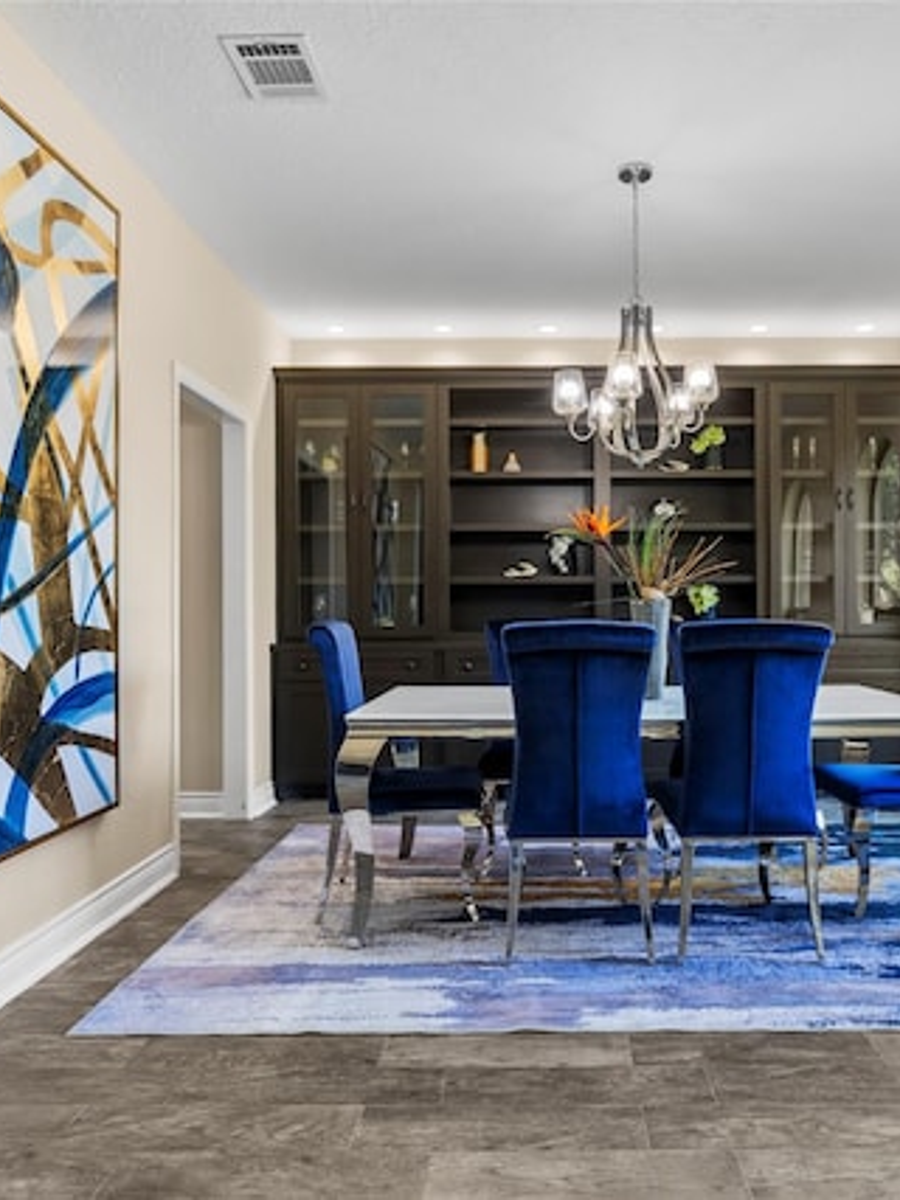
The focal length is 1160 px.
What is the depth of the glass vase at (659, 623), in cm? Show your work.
Edge pixels: (650, 594), (655, 699)
Real size ≈ 37.9 cm
Size in the image = √((655 − 650)² + (699 − 594)²) = 105 px
Depth = focal length × real size / size in the image = 1160 × 37.9 / 105 = 418.7 cm
